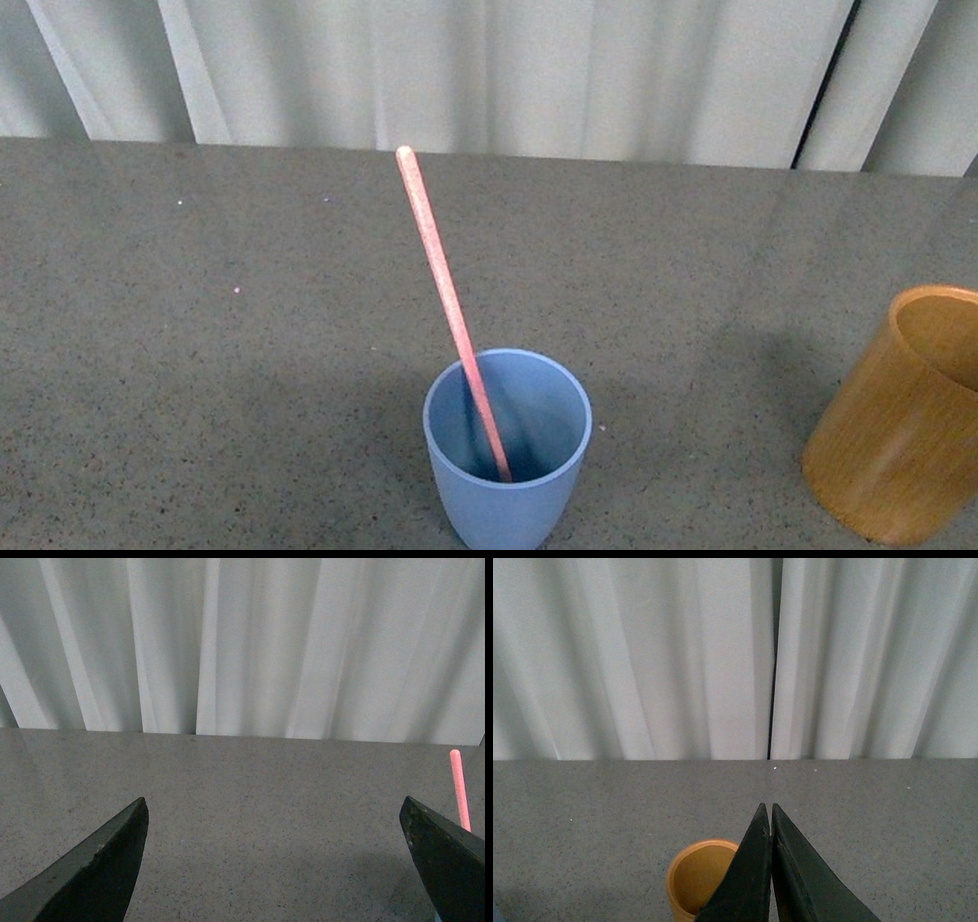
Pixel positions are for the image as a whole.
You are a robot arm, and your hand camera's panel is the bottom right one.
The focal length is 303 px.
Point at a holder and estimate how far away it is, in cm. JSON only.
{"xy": [697, 881], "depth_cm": 29.6}
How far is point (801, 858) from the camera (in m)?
0.073
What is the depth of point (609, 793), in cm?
56.3
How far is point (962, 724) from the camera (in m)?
0.624
